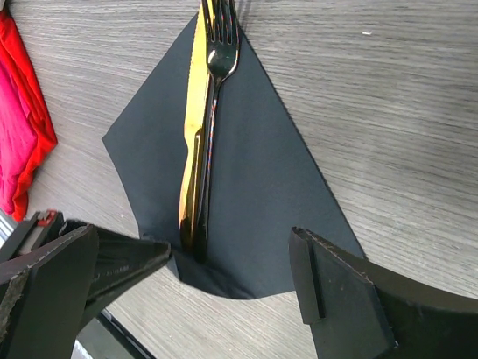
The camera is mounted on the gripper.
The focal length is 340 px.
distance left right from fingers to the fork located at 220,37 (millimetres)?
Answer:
right: 15 mm
